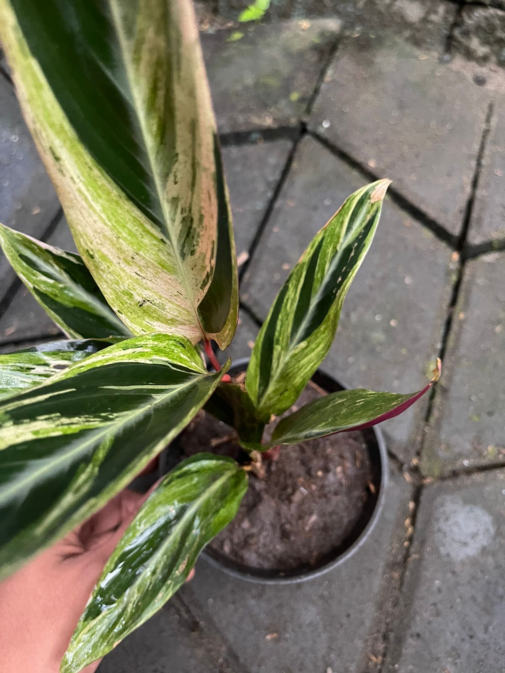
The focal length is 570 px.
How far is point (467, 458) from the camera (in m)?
0.35
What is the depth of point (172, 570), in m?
0.21
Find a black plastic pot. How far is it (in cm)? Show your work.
Location: (355, 533)
Edges: (279, 582), (376, 427)
Size in the image = √((376 - 279)² + (582 - 427)²) = 183 px
Physical size ≈ 9.4 cm
Depth = focal length · physical size / size in the image = 570 · 9.4 / 183 = 29.3 cm
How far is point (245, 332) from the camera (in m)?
0.38
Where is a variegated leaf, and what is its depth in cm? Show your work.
Location: (312, 305)
Edges: (258, 414), (381, 180)
Size in the image = √((381 - 258)² + (414 - 180)²) = 264 px
Physical size ≈ 10.5 cm
Depth = focal length · physical size / size in the image = 570 · 10.5 / 264 = 22.7 cm
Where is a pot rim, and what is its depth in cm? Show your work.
Location: (352, 545)
Edges: (273, 584), (376, 426)
Size in the image = √((376 - 273)² + (584 - 426)²) = 189 px
Physical size ≈ 9.4 cm
Depth = focal length · physical size / size in the image = 570 · 9.4 / 189 = 28.3 cm
